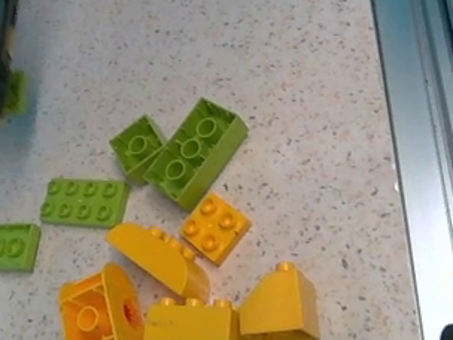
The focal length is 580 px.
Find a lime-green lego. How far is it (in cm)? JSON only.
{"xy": [189, 161], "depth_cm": 35.6}
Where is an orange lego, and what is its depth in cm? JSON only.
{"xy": [216, 227], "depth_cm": 33.6}
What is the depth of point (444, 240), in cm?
28.6
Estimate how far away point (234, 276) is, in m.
0.33
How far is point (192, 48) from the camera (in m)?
0.42
